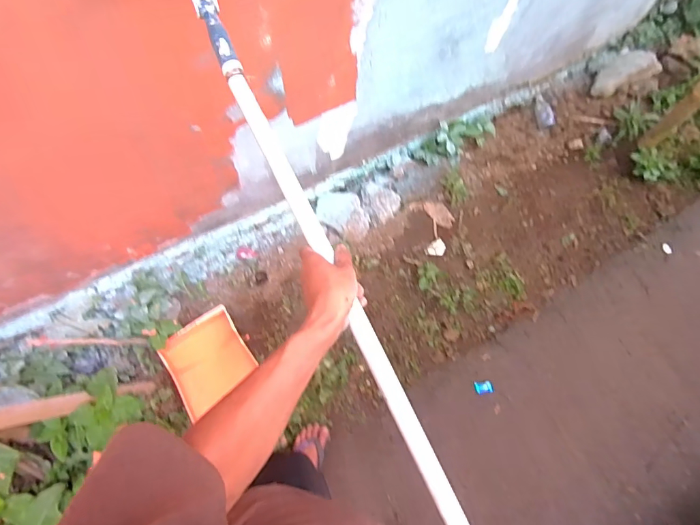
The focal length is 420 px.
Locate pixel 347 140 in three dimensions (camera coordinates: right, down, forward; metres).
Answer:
(-0.013, -0.445, 1.540)

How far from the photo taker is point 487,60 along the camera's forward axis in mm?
1628

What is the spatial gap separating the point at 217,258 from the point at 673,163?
188.4 centimetres

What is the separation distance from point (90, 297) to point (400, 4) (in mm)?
1438

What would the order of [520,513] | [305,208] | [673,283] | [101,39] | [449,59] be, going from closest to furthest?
[305,208] → [101,39] → [520,513] → [449,59] → [673,283]

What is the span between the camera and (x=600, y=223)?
69.97 inches

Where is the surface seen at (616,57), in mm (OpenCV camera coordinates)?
(1171, -910, 1996)

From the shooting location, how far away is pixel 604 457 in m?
1.44

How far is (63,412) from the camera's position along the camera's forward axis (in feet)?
3.77

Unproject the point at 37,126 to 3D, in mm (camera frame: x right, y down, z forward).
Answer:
(-810, -352, 1006)

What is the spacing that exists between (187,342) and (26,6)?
1.05m

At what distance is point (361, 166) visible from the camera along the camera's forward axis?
1.75 metres

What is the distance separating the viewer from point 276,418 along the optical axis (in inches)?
16.85

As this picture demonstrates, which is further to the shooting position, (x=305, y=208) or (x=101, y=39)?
(x=101, y=39)

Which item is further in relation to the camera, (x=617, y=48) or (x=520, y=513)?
(x=617, y=48)

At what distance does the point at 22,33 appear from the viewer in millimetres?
807

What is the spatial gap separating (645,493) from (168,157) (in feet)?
5.98

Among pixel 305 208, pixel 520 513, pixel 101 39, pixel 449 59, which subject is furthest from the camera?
pixel 449 59

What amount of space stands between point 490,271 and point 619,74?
3.722 feet

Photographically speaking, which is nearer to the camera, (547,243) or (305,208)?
(305,208)

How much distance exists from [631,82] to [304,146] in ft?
5.04

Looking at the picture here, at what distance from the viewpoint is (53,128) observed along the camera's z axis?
103.6 cm

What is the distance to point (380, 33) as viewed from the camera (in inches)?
46.97
